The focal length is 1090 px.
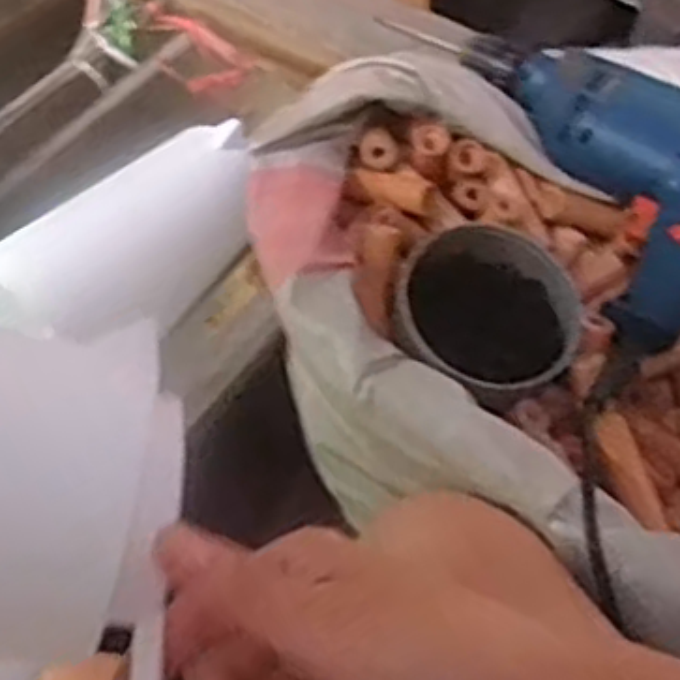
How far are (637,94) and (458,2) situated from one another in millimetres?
851

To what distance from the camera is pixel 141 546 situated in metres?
0.323

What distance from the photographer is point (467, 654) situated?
1.102 feet

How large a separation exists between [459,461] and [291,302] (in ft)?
0.415

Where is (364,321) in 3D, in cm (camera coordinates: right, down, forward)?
(1.3, -1.2, 61.0)

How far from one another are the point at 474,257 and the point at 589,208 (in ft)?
0.296

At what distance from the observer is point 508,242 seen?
2.168 feet

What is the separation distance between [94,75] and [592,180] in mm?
456

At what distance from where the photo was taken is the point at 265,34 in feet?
3.185

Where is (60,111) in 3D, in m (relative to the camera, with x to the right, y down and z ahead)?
(-0.246, -0.202, 0.928)

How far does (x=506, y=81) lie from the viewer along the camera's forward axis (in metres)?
0.744

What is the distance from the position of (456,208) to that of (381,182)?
5.2 cm

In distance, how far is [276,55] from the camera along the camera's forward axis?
982 mm

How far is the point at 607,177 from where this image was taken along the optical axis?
0.706 m

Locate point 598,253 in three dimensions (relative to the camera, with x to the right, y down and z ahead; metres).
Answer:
(0.165, -0.057, 0.717)

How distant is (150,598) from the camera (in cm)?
33.0

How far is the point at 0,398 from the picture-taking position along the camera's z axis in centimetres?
35.1
